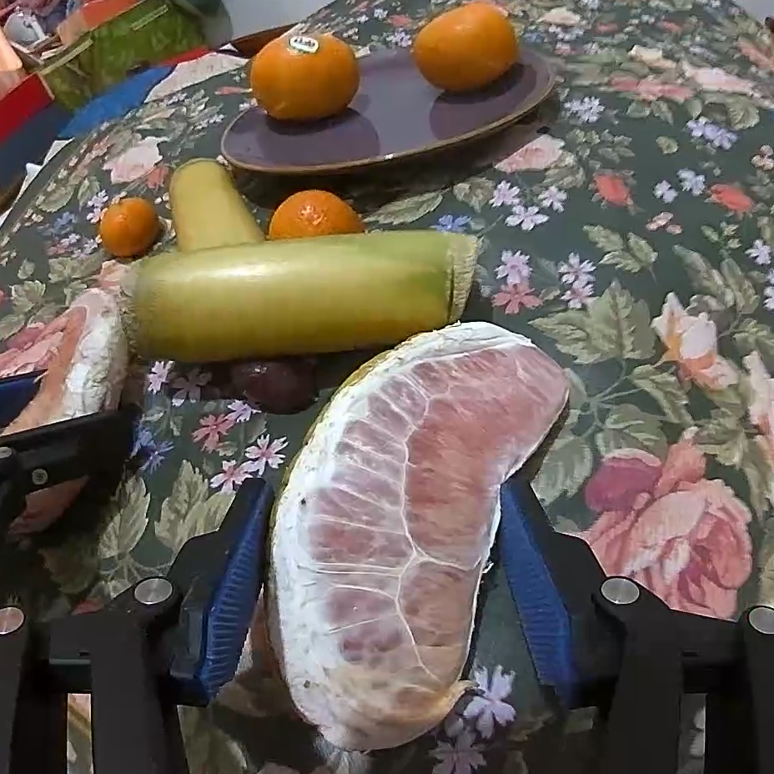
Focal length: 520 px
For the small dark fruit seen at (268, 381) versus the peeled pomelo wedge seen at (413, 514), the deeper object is the small dark fruit.
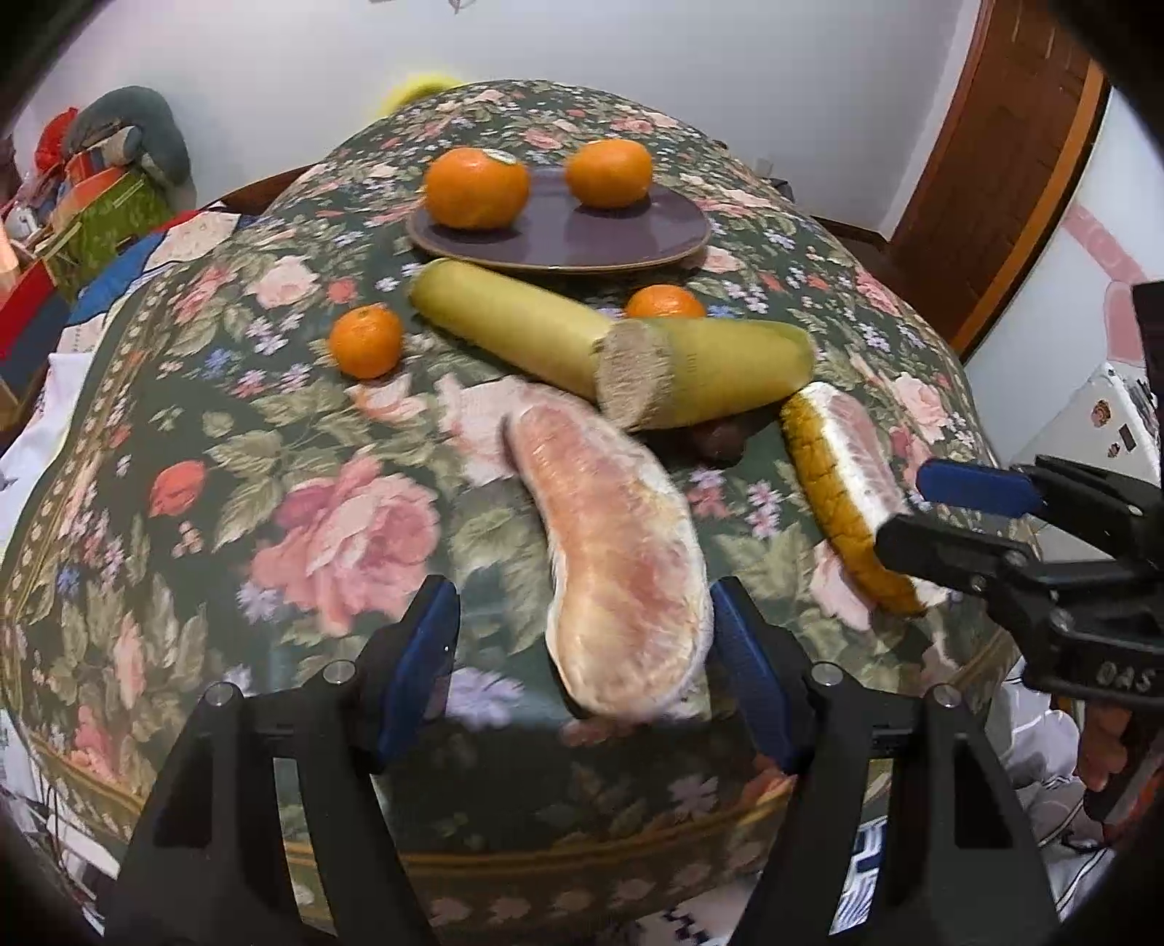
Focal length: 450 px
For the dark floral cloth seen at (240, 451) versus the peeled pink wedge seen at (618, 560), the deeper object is the dark floral cloth.
